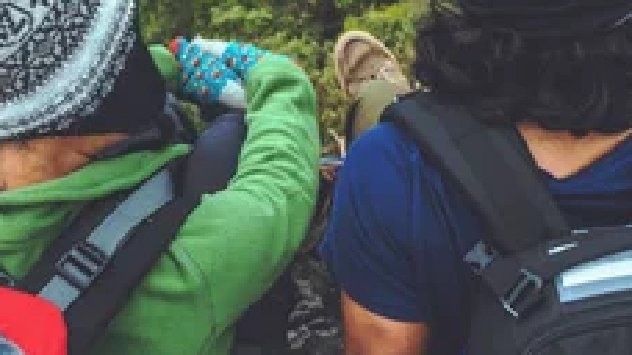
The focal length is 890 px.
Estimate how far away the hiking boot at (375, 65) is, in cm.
254.3
